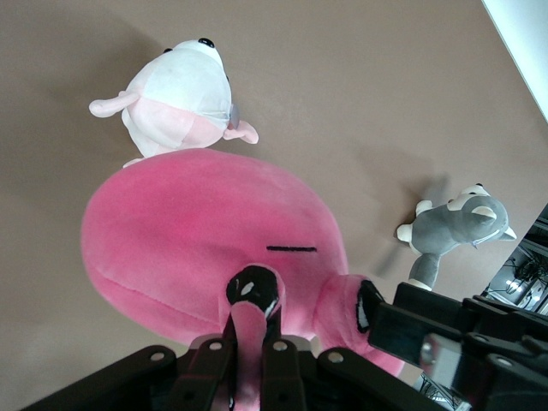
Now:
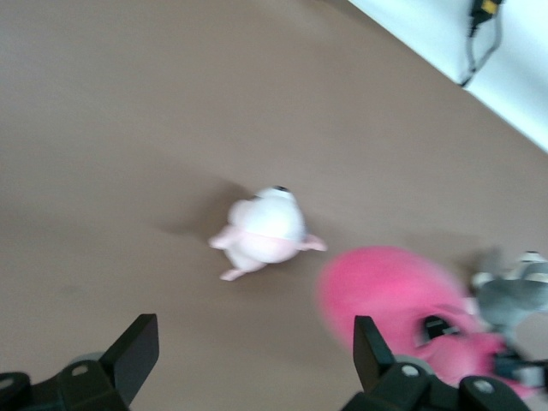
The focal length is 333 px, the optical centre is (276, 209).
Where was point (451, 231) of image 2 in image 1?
[407, 151]
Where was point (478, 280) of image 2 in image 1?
[419, 207]
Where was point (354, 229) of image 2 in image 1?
[300, 130]
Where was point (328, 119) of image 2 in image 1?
out of view
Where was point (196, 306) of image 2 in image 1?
[85, 199]
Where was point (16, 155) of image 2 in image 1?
out of view
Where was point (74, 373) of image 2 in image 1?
on the gripper
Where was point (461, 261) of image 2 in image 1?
[409, 186]
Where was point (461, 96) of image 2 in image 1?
out of view
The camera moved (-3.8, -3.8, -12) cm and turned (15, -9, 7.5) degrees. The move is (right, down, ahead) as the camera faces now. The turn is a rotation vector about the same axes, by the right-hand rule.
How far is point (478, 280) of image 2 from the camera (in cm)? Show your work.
Same point in image 1: (419, 207)
Lens distortion: small
Without the rotation = (419, 207) rotated by (-15, 9, -7.5) degrees = (496, 275)
Shift in x = 496 − 478 = 18 px
Pixels from centre = 496 − 276 = 220 px
Depth = (focal length × move right − pixels from centre × move ahead) / shift = (333 × (-3.8) − 220 × (-12)) / 18 = (-1265.4 − (-2640)) / 18 = 1374.6 / 18 = 76.4 cm
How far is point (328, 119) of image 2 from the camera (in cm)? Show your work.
Same point in image 1: out of view, so can't triangulate
Estimated depth ≈ 63.5 cm
